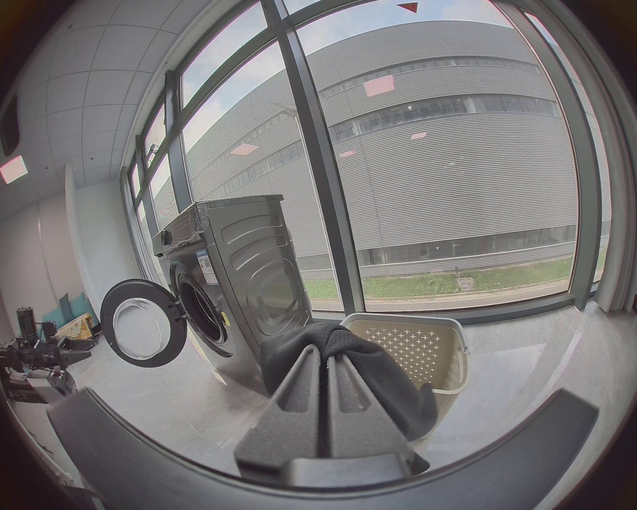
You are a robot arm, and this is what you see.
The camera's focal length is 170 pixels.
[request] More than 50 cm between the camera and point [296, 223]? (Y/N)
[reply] Y
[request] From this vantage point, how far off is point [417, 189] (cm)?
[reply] 71.1 cm
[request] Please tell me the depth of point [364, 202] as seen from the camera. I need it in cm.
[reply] 84.2 cm
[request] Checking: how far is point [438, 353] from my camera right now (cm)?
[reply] 45.5 cm
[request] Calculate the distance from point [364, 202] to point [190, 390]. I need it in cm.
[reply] 144.6 cm
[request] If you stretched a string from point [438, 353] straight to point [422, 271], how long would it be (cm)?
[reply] 46.6 cm
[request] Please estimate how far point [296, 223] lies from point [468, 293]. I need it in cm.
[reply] 107.6 cm
